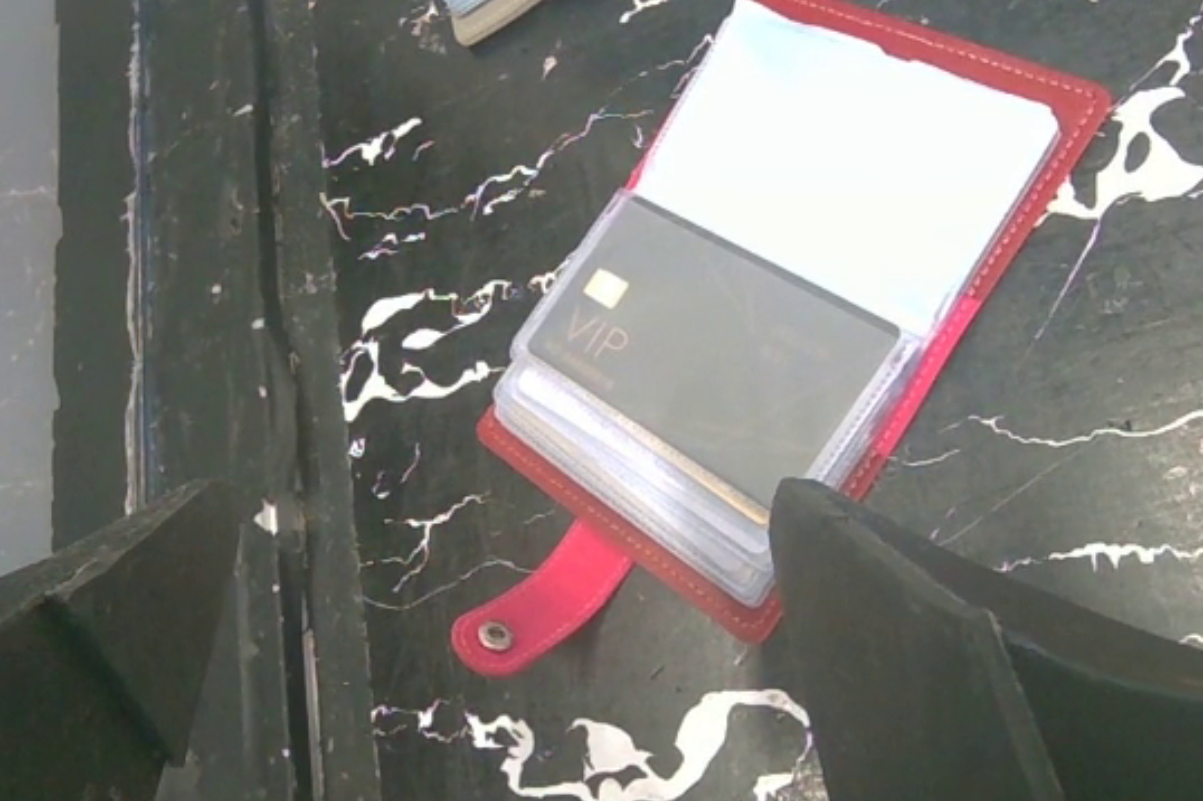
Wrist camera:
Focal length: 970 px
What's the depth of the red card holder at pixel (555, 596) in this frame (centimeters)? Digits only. 26.8
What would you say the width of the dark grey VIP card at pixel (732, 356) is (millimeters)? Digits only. 53
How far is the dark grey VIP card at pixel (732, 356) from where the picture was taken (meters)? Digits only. 0.246
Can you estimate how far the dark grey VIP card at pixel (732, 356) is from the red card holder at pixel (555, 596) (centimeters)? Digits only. 8.2
